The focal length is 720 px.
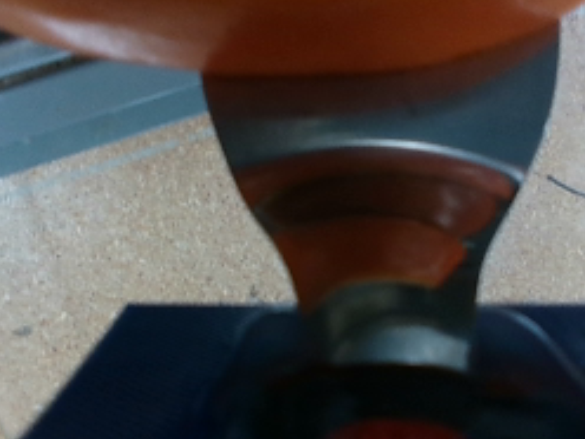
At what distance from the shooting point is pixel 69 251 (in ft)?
0.904

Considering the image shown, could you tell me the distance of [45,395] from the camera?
287 mm

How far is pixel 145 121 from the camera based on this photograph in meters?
0.204

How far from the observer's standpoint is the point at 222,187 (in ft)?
0.910

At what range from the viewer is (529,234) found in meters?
0.296

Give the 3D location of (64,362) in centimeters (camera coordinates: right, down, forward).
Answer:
(-8.9, 5.6, 28.5)

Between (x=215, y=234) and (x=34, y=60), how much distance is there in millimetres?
115

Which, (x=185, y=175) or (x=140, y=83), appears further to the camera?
(x=185, y=175)

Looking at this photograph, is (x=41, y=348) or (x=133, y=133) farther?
(x=41, y=348)

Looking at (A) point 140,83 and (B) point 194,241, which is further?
(B) point 194,241

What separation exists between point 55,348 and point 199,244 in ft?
0.227

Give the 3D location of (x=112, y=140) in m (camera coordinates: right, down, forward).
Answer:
(-0.050, -0.022, 0.205)

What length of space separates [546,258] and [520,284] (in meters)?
0.015

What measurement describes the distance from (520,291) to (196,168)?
0.143 meters

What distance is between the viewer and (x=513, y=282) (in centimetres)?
30.0

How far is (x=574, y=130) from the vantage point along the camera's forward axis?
28.9cm

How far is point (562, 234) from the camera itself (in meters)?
0.298

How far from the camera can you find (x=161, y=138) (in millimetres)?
271

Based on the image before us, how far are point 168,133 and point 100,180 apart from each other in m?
0.031

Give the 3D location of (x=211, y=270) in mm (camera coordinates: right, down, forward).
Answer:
(-32, 20, 284)

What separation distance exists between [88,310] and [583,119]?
209 millimetres
